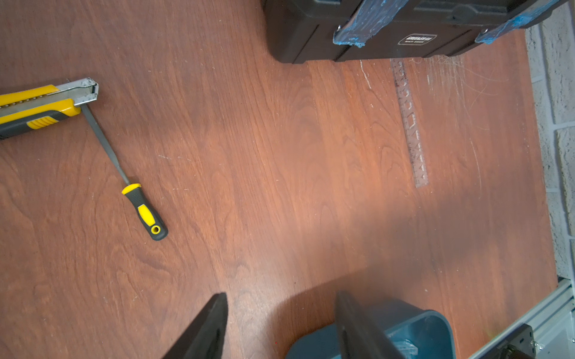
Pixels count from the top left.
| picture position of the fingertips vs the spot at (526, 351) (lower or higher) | higher |
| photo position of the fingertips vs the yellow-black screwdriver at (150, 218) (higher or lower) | lower |
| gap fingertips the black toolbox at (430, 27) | 34 centimetres |
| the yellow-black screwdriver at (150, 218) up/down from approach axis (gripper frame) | down by 4 centimetres |
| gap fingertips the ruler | 39 centimetres |
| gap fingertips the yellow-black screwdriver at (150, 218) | 18 centimetres |
